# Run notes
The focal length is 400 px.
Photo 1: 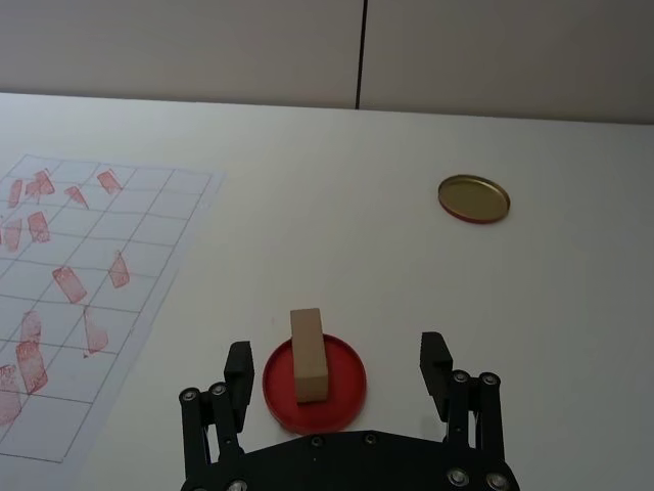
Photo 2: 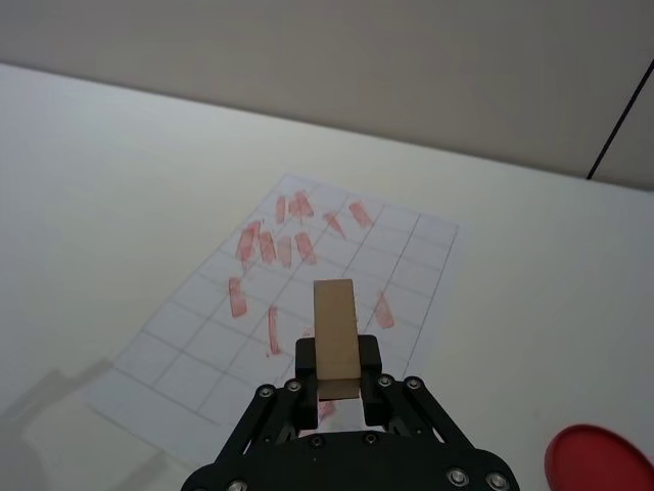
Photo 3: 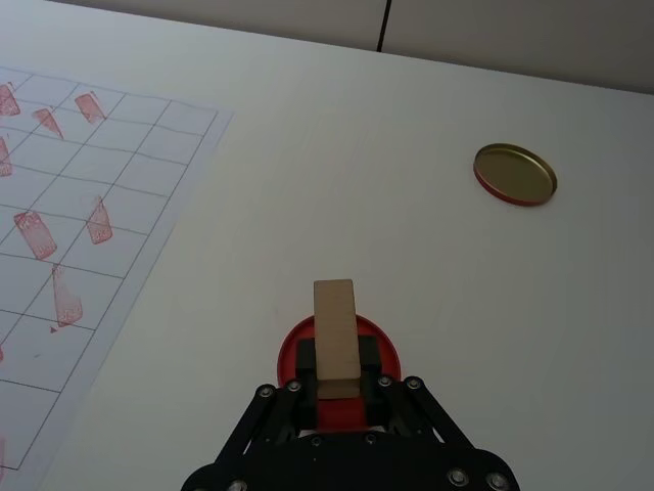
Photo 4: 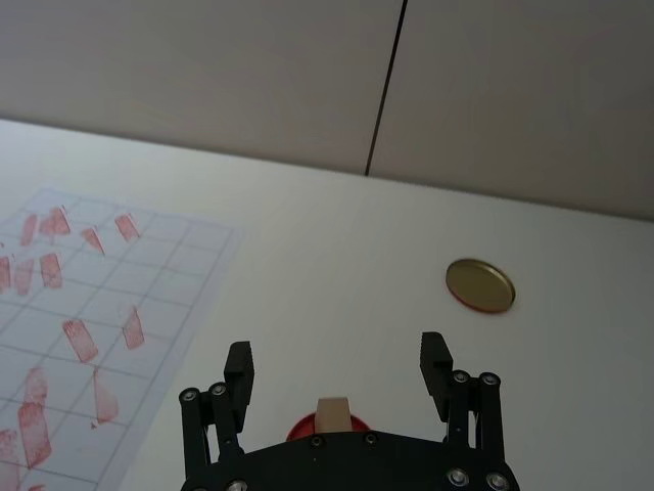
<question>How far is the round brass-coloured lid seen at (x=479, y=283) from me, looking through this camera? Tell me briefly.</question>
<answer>Roughly 37.2 cm from the viewpoint.</answer>
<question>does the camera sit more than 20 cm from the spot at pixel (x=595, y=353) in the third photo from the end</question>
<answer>yes</answer>
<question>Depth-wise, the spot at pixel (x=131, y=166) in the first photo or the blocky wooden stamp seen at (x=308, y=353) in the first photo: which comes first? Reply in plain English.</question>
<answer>The blocky wooden stamp seen at (x=308, y=353) in the first photo, I think.</answer>
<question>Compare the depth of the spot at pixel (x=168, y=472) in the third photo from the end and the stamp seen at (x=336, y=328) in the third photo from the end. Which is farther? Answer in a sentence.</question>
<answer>I think the spot at pixel (x=168, y=472) in the third photo from the end.</answer>
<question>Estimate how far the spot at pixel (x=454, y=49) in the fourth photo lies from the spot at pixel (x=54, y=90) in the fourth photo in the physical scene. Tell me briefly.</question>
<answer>~42.9 cm</answer>
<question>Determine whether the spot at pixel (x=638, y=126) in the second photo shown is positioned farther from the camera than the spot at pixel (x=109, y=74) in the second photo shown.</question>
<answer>no</answer>
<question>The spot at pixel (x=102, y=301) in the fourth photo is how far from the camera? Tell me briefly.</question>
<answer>About 31.0 cm.</answer>
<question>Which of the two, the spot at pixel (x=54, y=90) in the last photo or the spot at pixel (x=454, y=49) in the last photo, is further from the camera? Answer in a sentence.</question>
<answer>The spot at pixel (x=54, y=90) in the last photo sits farther back.</answer>
